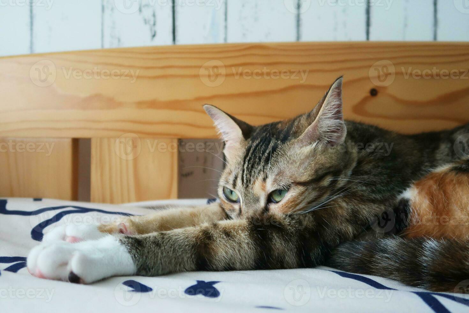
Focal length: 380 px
width of the wooden plank at <133, 170>: 9 cm
the wooden plank at <133, 170> z distance from camera: 40 cm
